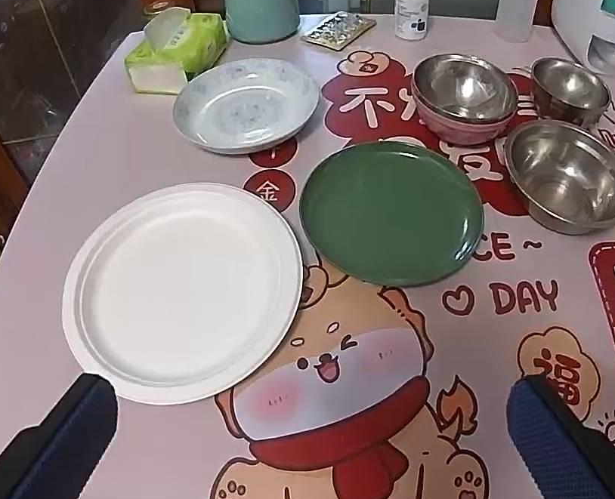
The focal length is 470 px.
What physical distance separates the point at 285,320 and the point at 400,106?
32.5 cm

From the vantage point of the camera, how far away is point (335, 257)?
0.42 metres

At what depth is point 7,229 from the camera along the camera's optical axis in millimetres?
1232

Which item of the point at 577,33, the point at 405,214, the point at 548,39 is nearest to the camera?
the point at 405,214

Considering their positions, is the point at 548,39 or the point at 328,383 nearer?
the point at 328,383

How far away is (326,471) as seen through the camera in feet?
1.05

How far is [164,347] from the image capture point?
387mm

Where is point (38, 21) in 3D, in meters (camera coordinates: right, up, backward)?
(-0.553, 0.469, -0.757)

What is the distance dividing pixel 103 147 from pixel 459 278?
1.482 ft

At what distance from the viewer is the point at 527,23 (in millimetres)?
621

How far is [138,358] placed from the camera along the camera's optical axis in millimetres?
381

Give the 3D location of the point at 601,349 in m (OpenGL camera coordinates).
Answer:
(0.266, -0.091, -0.354)

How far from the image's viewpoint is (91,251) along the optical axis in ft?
1.42

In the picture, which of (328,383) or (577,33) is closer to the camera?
(328,383)

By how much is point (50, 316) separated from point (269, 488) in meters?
0.27

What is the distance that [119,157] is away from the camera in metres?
0.53

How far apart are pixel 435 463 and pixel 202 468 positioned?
178mm

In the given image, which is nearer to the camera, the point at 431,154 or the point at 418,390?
the point at 418,390

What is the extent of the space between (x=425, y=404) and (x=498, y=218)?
21.0 centimetres

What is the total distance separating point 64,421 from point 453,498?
0.31 meters

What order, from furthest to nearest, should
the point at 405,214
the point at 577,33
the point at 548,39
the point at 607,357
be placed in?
the point at 548,39 > the point at 577,33 > the point at 405,214 > the point at 607,357

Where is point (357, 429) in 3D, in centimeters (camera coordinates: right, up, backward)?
(3.9, -13.9, -33.8)

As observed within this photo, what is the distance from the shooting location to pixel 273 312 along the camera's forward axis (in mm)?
385
